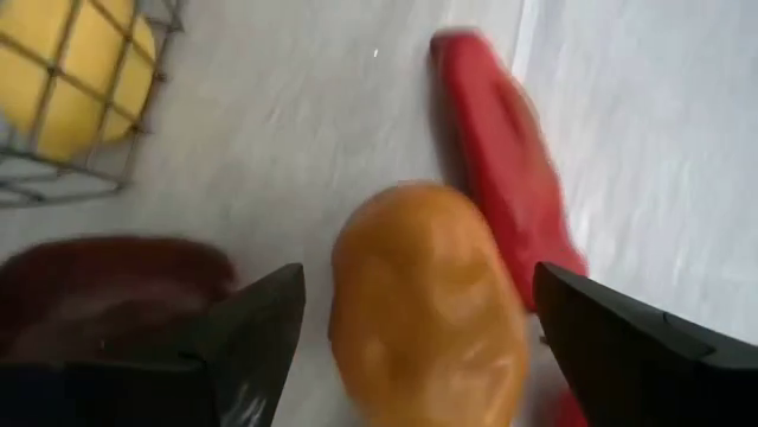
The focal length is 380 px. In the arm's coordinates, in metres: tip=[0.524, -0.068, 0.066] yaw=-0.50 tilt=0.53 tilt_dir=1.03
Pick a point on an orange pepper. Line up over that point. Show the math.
Orange pepper: pixel (426, 308)
Where the gripper would land: (418, 281)
Gap right in the image ≈ 0.002 m
Gap up in the image ≈ -0.008 m
Image right, in the arm's axes = (cos(yaw), sin(yaw)) = (cos(-0.50), sin(-0.50)) = (0.878, -0.479)
Image up, in the arm's axes = (-sin(yaw), cos(yaw)) = (0.479, 0.878)
Move = gap right * image right + gap up * image up = 0.002 * (0.878, -0.479) + (-0.008) * (0.479, 0.878) = (-0.002, -0.008) m
Target = tip + move = (0.524, -0.068) + (-0.002, -0.008) = (0.522, -0.076) m
Length of the move = sqrt((-0.002)^2 + (-0.008)^2) = 0.008 m
Lined up before moving (within 0.02 m)? 0.008 < 0.02, so yes
